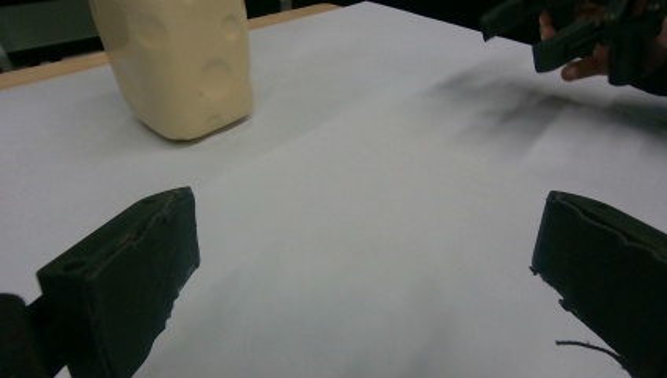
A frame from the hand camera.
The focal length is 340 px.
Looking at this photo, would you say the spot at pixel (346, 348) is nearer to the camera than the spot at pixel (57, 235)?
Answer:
yes
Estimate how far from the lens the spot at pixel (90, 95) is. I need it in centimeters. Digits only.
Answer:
31.7
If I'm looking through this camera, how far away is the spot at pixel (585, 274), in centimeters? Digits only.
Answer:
7.3
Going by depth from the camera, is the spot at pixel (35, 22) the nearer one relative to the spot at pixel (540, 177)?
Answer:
no
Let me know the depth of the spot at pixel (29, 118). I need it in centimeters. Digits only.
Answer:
28.1
